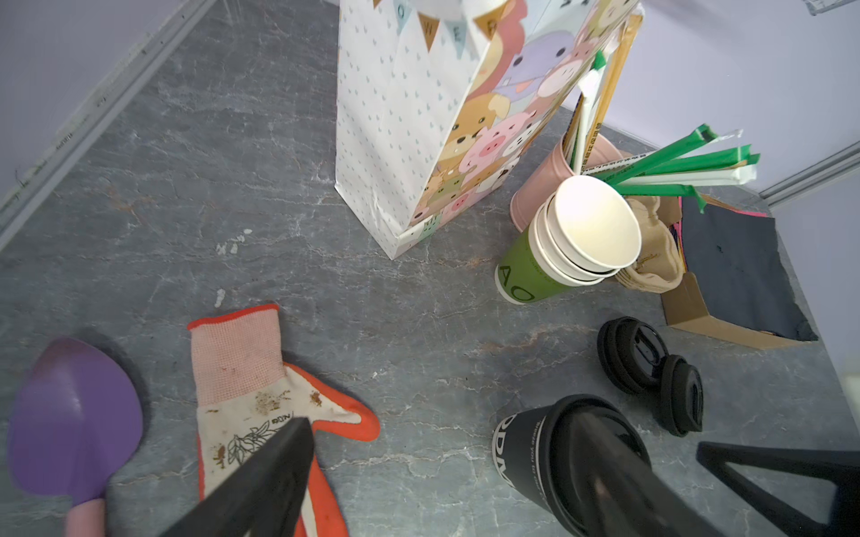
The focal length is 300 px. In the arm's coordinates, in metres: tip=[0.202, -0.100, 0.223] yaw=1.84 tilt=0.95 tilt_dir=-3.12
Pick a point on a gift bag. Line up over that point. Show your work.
Gift bag: at (458, 75)
Spot straight below the gripper: (361, 424)
Error right in the picture ~ 0.012 m
Error up in the picture ~ 0.156 m
Picture right, in the arm's axes = (cos(yaw), sin(yaw)) = (cos(1.84), sin(1.84)) = (-0.266, 0.964)
Picture up, in the arm's axes = (-sin(yaw), cos(yaw)) = (-0.964, -0.266)
Move = error right * picture right + error up * picture up = 0.012 * (-0.266, 0.964) + 0.156 * (-0.964, -0.266) = (-0.154, -0.030) m
Target = tip + move = (0.202, -0.100) + (-0.154, -0.030) = (0.048, -0.130) m
Length of the move = sqrt((-0.154)**2 + (-0.030)**2) = 0.157 m
Lined up to begin with (within 0.02 m)? 0.157 >= 0.02, so no
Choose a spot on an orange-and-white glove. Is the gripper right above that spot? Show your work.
Orange-and-white glove: at (255, 390)
Spot straight below the gripper: (361, 424)
Error right in the picture ~ -0.088 m
Error up in the picture ~ 0.024 m
Picture right, in the arm's axes = (cos(yaw), sin(yaw)) = (cos(1.84), sin(1.84)) = (-0.266, 0.964)
Picture up, in the arm's axes = (-sin(yaw), cos(yaw)) = (-0.964, -0.266)
Move = error right * picture right + error up * picture up = -0.088 * (-0.266, 0.964) + 0.024 * (-0.964, -0.266) = (0.000, -0.091) m
Target = tip + move = (0.202, -0.100) + (0.000, -0.091) = (0.202, -0.191) m
Length of the move = sqrt(0.000**2 + (-0.091)**2) = 0.091 m
Lined up (within 0.02 m)? 0.091 >= 0.02, so no
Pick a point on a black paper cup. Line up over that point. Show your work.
Black paper cup: at (533, 435)
Spot straight below the gripper: (361, 424)
Error right in the picture ~ 0.118 m
Error up in the picture ~ -0.007 m
Picture right, in the arm's axes = (cos(yaw), sin(yaw)) = (cos(1.84), sin(1.84)) = (-0.266, 0.964)
Picture up, in the arm's axes = (-sin(yaw), cos(yaw)) = (-0.964, -0.266)
Move = error right * picture right + error up * picture up = 0.118 * (-0.266, 0.964) + (-0.007) * (-0.964, -0.266) = (-0.025, 0.116) m
Target = tip + move = (0.202, -0.100) + (-0.025, 0.116) = (0.177, 0.016) m
Length of the move = sqrt((-0.025)**2 + 0.116**2) = 0.119 m
Lined up to begin with (within 0.02 m)? 0.119 >= 0.02, so no
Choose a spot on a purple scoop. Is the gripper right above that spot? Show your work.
Purple scoop: at (76, 424)
Spot straight below the gripper: (361, 424)
Error right in the picture ~ -0.204 m
Error up in the picture ~ 0.002 m
Picture right, in the arm's axes = (cos(yaw), sin(yaw)) = (cos(1.84), sin(1.84)) = (-0.266, 0.964)
Picture up, in the arm's axes = (-sin(yaw), cos(yaw)) = (-0.964, -0.266)
Move = error right * picture right + error up * picture up = -0.204 * (-0.266, 0.964) + 0.002 * (-0.964, -0.266) = (0.052, -0.197) m
Target = tip + move = (0.202, -0.100) + (0.052, -0.197) = (0.254, -0.297) m
Length of the move = sqrt(0.052**2 + (-0.197)**2) = 0.204 m
Lined up (within 0.02 m)? 0.204 >= 0.02, so no
